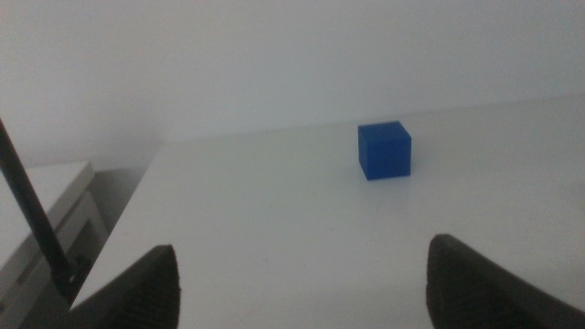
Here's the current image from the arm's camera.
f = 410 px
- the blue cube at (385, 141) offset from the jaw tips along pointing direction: 33.9 cm
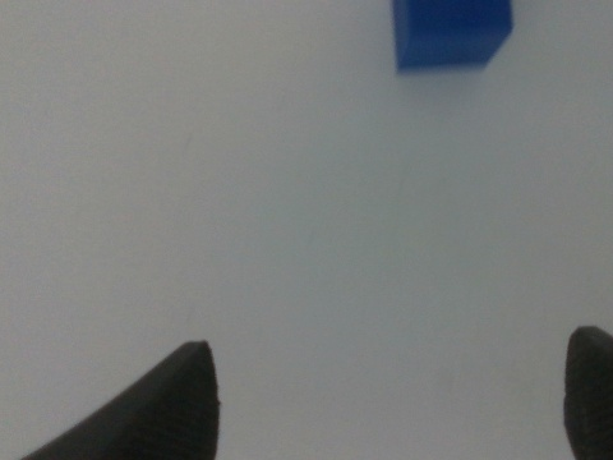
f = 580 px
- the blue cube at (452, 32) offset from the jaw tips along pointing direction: 19.6 cm
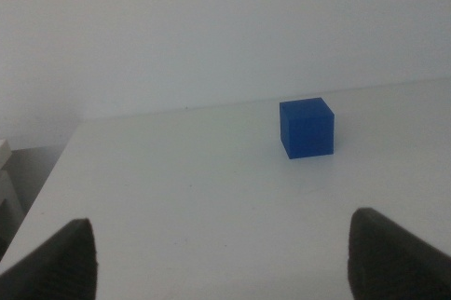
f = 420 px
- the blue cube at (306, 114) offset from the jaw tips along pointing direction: 34.8 cm
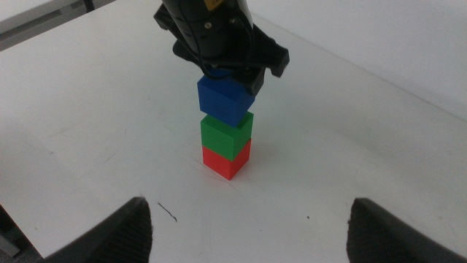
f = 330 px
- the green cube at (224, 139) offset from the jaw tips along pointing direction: 28.7 cm
